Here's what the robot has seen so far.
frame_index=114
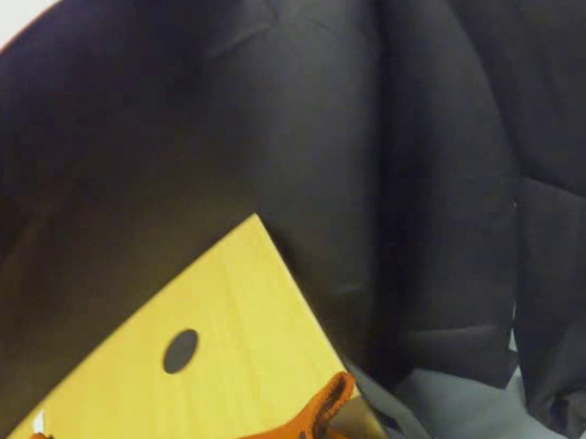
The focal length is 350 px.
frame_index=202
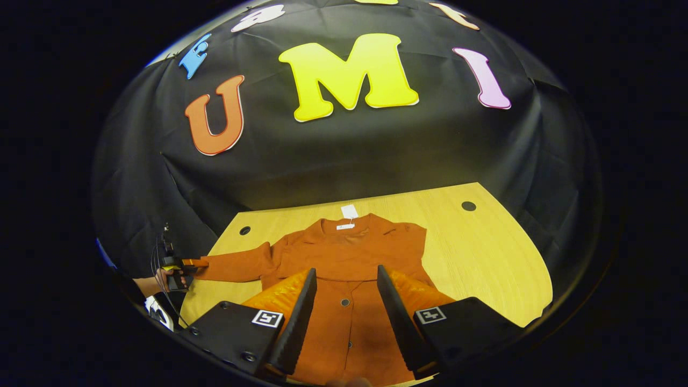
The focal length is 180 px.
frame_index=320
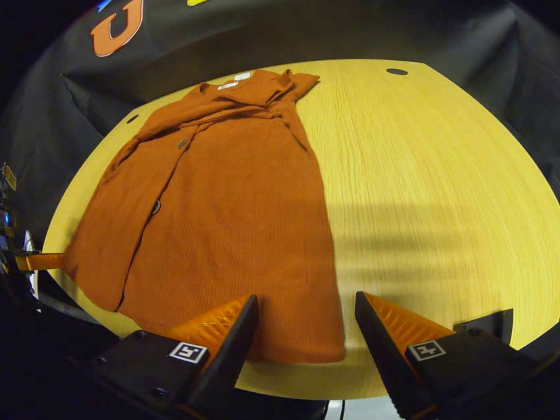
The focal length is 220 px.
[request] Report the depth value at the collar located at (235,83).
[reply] approximately 461 mm
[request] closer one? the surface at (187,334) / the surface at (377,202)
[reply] the surface at (187,334)
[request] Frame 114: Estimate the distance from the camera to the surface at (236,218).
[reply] approximately 436 mm
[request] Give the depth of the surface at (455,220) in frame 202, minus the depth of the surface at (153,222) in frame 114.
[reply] 63 mm
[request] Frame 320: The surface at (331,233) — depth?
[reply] approximately 189 mm
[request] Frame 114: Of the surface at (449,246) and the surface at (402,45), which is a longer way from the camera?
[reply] the surface at (449,246)
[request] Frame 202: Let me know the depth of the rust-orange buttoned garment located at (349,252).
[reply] approximately 425 mm
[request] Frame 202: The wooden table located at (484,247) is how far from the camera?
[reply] approximately 338 mm
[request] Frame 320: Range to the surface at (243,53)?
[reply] approximately 480 mm
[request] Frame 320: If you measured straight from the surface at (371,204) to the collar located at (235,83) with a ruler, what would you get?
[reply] approximately 496 mm
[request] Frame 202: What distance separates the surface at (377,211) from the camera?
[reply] approximately 576 mm
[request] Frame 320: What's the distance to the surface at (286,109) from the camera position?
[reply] approximately 310 mm
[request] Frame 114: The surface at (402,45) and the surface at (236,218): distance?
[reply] approximately 321 mm
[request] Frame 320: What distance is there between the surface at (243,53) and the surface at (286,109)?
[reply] approximately 409 mm
